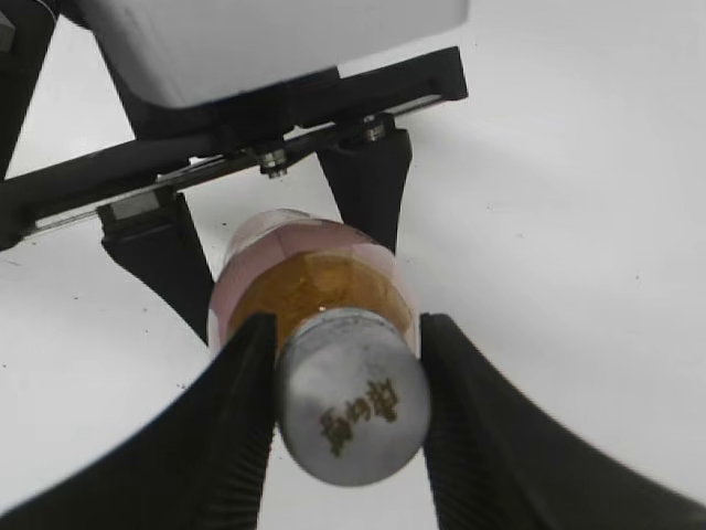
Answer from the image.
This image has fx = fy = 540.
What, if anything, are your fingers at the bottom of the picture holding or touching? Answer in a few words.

The top of a bottle

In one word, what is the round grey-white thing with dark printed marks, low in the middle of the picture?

Cap

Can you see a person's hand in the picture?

No, there is no person's hand in view.

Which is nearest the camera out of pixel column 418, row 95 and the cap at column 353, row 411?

The cap at column 353, row 411 is nearer.

